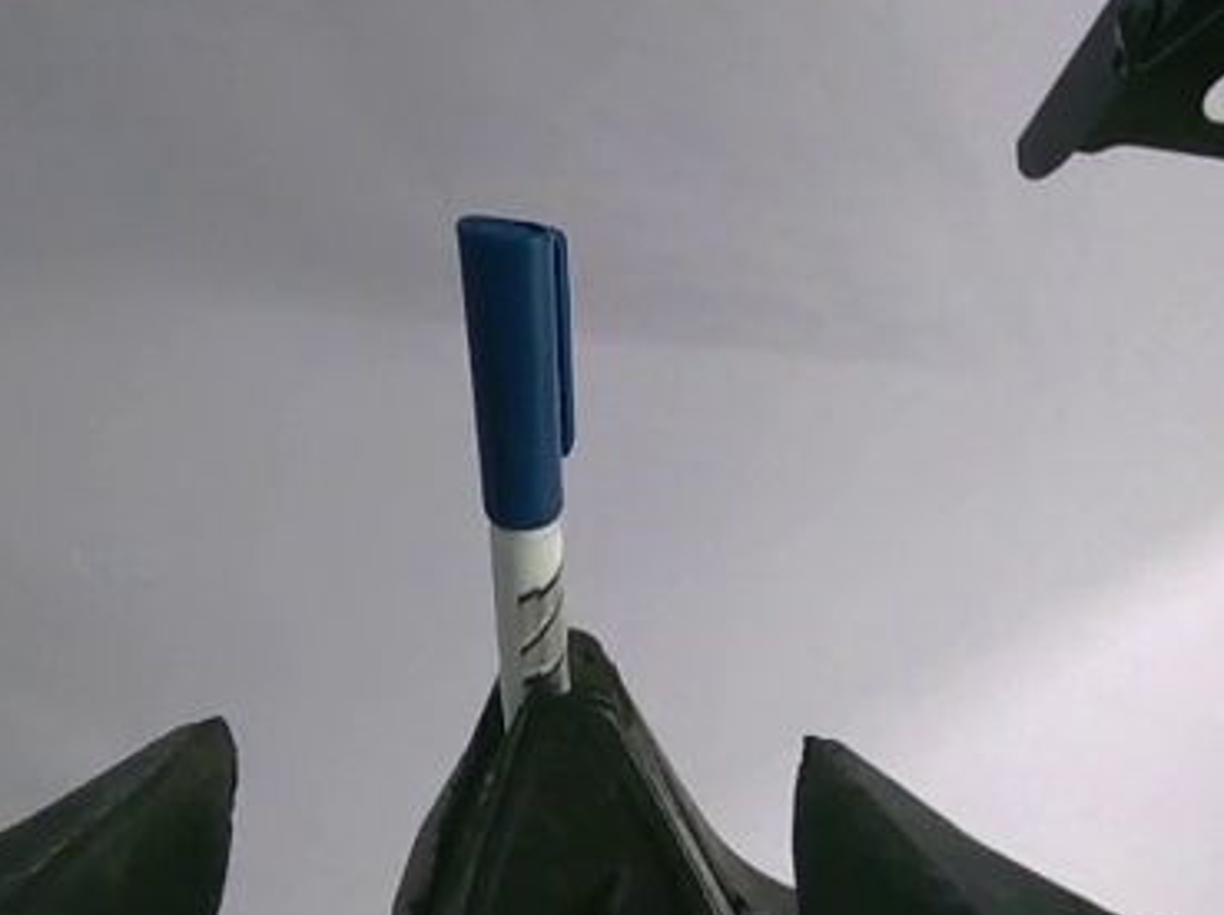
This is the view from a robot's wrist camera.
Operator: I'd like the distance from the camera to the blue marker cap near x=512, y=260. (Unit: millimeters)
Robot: 153 millimeters.
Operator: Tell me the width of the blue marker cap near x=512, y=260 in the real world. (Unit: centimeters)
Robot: 1.2 centimeters.
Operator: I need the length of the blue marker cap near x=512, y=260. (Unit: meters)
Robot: 0.039 meters.
